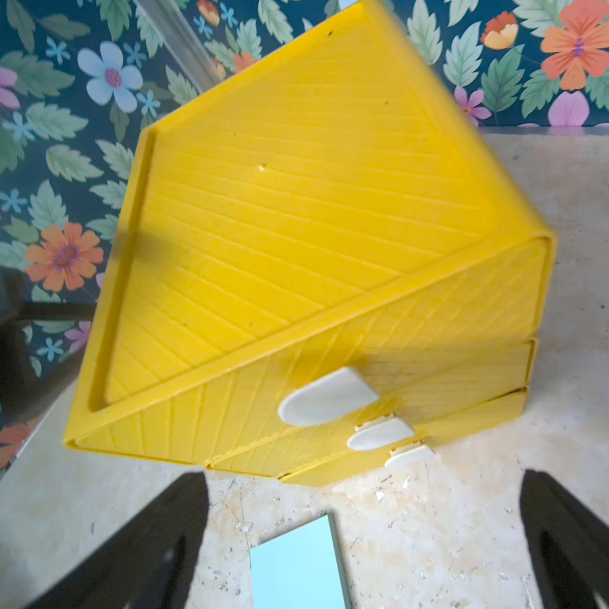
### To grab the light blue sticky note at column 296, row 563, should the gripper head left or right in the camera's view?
left

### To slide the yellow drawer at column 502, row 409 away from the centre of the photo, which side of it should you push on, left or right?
left

